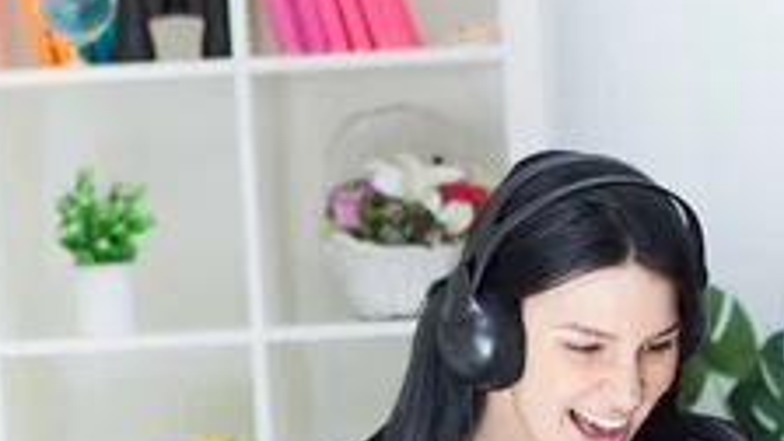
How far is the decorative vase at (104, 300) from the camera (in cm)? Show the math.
Edge pixels: (104, 263), (104, 339)
Actual span ≈ 10.6 cm
Span in pixels = 339 − 263 = 76 px
Focal length ≈ 3070 px
Depth = focal length × actual span / span in pixels = 3070 × 10.6 / 76 = 428.2 cm
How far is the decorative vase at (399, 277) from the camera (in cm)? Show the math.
Edge pixels: (326, 247), (455, 261)
Actual span ≈ 17.9 cm
Span in pixels = √((455 − 326)² + (261 − 247)²) = 130 px
Depth = focal length × actual span / span in pixels = 3070 × 17.9 / 130 = 422.7 cm
